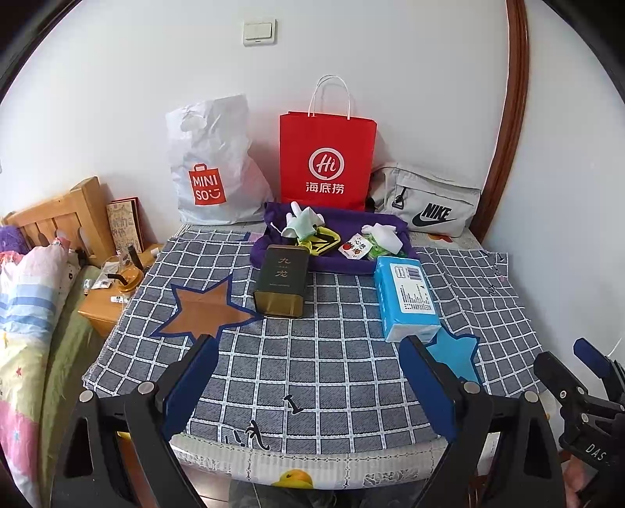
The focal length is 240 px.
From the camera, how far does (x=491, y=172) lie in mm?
610

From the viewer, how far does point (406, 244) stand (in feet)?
1.738

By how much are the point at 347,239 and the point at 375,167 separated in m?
0.239

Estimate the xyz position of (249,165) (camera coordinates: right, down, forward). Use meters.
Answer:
(-0.133, -0.241, 0.497)

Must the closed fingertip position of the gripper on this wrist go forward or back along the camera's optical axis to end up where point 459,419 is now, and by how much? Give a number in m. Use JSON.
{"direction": "back", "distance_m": 0.075}

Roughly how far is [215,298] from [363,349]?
0.271 meters

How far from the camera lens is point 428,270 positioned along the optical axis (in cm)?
50.4

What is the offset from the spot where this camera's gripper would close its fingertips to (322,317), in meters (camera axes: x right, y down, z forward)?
(0.023, 0.042, 0.269)

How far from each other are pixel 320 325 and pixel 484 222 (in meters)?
0.760

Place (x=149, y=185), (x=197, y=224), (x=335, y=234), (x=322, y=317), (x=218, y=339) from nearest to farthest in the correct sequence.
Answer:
(x=218, y=339) → (x=322, y=317) → (x=335, y=234) → (x=197, y=224) → (x=149, y=185)

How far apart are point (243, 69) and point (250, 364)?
68.9cm

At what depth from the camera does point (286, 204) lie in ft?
2.002

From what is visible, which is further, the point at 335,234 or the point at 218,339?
the point at 335,234

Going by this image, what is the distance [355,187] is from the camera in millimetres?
574

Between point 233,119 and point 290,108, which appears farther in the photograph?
point 290,108

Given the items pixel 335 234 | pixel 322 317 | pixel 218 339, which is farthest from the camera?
pixel 335 234

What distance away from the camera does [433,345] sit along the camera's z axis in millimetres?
359

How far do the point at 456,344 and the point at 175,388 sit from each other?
43.0cm

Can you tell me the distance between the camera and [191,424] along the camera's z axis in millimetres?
244

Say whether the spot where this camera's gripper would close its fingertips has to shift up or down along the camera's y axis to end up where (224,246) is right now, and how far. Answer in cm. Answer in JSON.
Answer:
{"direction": "up", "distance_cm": 9.2}

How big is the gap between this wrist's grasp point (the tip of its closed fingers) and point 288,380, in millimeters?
218

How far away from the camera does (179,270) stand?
1.502 feet

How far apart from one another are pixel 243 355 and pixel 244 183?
36.3cm

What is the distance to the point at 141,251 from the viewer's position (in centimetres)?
75.8

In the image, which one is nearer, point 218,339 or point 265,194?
point 218,339

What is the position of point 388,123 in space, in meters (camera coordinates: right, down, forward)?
(0.227, -0.419, 0.558)

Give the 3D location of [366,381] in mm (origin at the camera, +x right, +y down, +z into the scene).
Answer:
(83, 159, 313)
